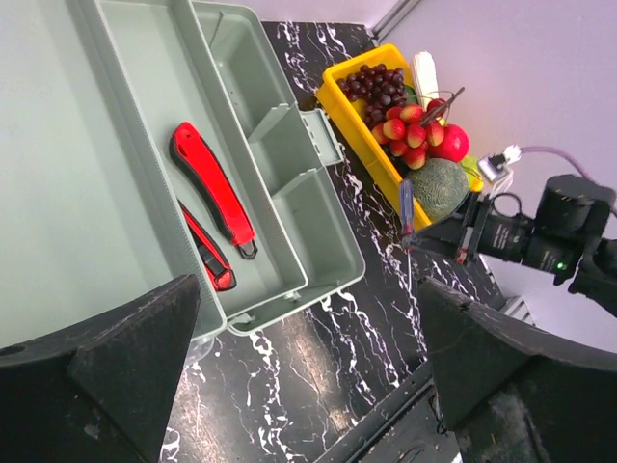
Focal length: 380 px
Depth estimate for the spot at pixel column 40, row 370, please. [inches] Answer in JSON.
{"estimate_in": 2.5}
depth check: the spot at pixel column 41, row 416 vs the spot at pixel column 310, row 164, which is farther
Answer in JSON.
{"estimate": "spot at pixel column 310, row 164"}
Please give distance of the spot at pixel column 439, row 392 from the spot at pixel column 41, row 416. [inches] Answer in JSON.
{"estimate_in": 4.3}
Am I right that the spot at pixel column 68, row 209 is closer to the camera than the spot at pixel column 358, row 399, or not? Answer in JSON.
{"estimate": true}
